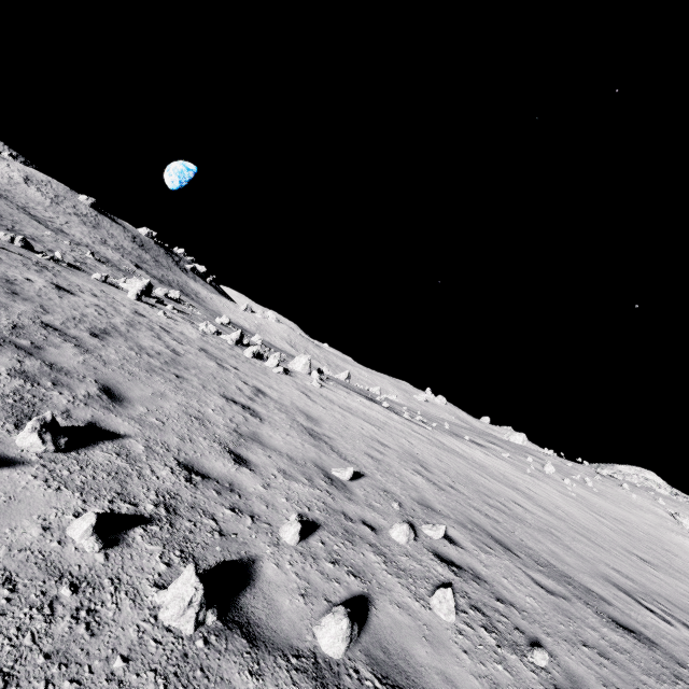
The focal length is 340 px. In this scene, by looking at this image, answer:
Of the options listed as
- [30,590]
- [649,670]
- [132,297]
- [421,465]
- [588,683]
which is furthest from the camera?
[132,297]

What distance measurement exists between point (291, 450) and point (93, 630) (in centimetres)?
494

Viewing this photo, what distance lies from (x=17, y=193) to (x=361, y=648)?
81.2m

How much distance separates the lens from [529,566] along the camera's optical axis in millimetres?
7039

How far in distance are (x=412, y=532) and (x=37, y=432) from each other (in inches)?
204

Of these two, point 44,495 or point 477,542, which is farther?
point 477,542

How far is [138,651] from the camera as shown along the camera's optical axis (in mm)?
2156

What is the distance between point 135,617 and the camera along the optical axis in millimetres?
2352

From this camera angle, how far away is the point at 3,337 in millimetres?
5848

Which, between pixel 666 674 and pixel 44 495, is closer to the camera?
pixel 44 495

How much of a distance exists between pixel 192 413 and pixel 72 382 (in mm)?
1911

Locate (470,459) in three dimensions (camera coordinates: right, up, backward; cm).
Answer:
(610, -553, -1661)

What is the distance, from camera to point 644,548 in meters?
14.6

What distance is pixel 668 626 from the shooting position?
774cm

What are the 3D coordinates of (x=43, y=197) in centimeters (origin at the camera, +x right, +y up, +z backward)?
(-5797, 2831, -6638)

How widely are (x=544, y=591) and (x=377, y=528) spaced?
3.48 m

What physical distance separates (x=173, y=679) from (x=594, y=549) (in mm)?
13815

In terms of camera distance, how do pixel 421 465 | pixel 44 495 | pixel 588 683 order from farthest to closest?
pixel 421 465, pixel 588 683, pixel 44 495

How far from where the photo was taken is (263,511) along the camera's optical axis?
439 centimetres

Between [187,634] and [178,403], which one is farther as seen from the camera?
[178,403]

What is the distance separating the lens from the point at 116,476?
3.70 m

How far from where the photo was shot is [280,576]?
11.1ft

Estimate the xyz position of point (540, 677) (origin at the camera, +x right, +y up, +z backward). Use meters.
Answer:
(2.17, -3.68, -3.81)
